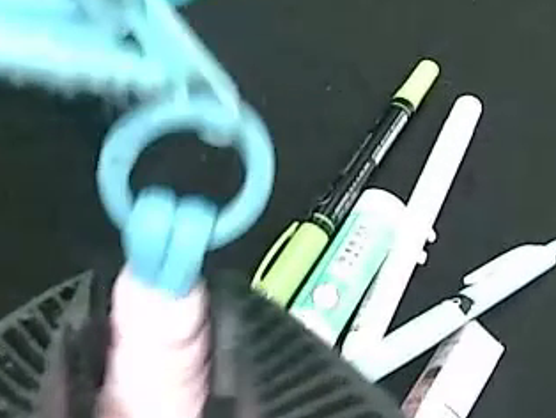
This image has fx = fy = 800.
### camera distance: the small pale block near (452, 387) less than point (429, 9)? Return a boolean.
true

### How far is the small pale block near (452, 387) to the white pen near (425, 209)?
6.7 cm

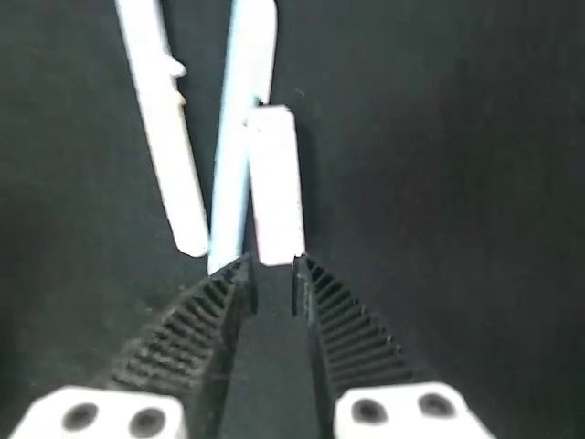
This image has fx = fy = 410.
### How far is the white pen near (164, 137) to the short white stick near (276, 182)?
5.0 cm

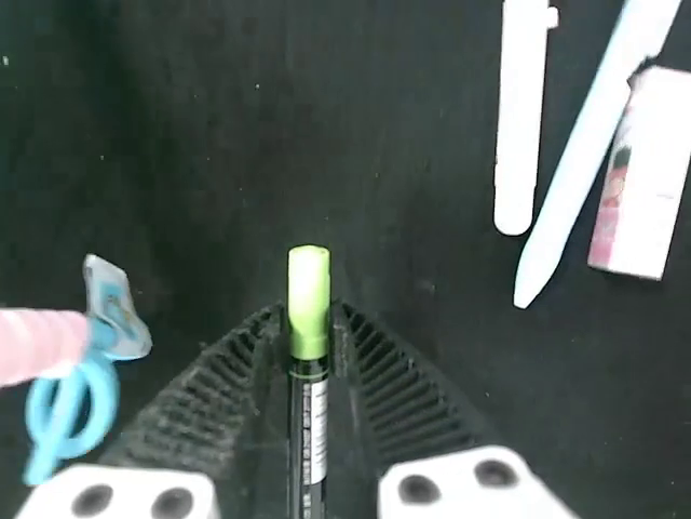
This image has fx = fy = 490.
### How far is the light blue pen near (588, 151) to the white pen near (518, 120)?
2.3 cm

